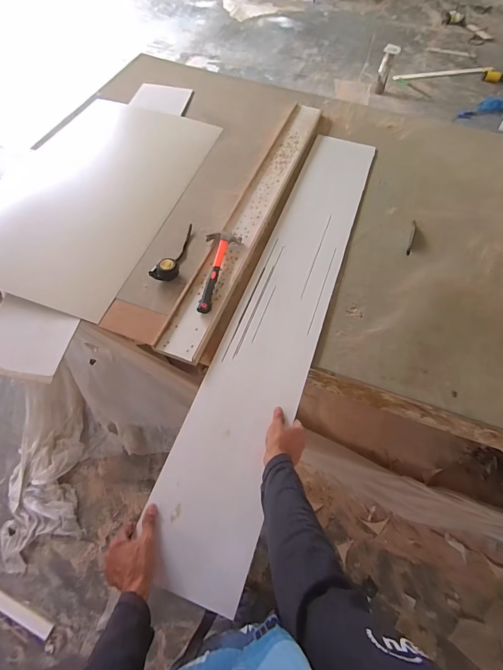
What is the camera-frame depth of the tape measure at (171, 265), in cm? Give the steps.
Opposite edges: (192, 225), (148, 274)
Physical size across the line of sight ≈ 18.6 cm
Size in the image = √((192 - 148)² + (274 - 225)²) = 66 px
Focal length ≈ 340 px
Distance = focal length · physical size / size in the image = 340 · 18.6 / 66 = 95.8 cm
